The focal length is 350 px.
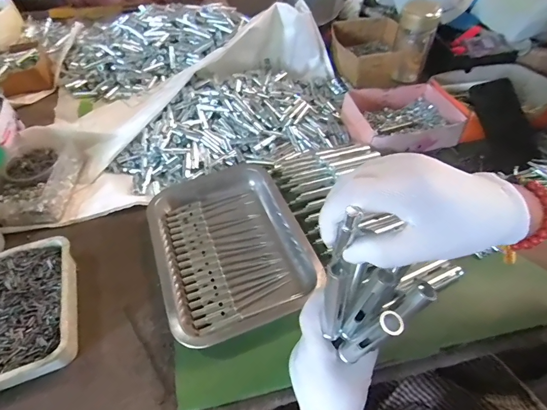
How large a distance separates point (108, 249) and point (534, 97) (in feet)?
2.787

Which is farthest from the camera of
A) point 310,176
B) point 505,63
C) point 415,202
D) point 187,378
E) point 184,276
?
point 505,63

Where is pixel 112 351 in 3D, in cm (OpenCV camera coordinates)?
(-19.1, 17.3, 41.5)

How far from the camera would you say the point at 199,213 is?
0.529 meters

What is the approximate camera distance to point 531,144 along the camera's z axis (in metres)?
0.585

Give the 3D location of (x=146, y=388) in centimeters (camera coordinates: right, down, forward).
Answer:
(-14.0, 20.2, 38.6)

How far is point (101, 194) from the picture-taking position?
572 mm

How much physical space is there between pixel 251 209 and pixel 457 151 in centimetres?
37.8

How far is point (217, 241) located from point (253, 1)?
4.097 feet

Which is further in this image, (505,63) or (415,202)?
(505,63)

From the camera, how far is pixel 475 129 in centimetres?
58.8

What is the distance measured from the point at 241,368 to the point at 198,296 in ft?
0.335

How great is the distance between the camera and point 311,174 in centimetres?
53.7

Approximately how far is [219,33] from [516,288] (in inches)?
29.41

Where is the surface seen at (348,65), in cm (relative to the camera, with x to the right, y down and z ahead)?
(15.8, -29.4, 73.5)

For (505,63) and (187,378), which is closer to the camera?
(187,378)

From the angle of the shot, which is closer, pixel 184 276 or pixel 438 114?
pixel 184 276

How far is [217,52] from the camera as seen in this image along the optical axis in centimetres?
64.6

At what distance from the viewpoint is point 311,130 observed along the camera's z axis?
2.078ft

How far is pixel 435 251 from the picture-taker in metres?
0.234

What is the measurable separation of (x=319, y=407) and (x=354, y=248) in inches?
6.94

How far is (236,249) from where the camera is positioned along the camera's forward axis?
494 mm

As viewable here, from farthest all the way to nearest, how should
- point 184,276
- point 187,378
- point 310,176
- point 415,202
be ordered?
point 310,176, point 184,276, point 187,378, point 415,202
